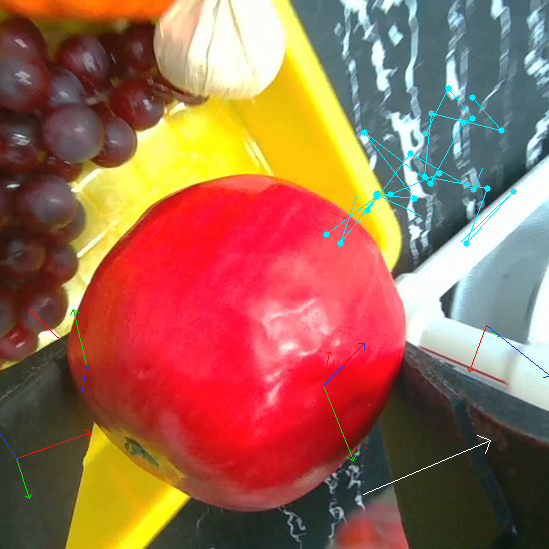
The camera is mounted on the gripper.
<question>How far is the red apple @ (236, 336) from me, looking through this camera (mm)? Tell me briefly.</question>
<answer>Maybe 91 millimeters.</answer>
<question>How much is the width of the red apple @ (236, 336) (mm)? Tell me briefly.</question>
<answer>About 69 millimeters, judging by the image.</answer>
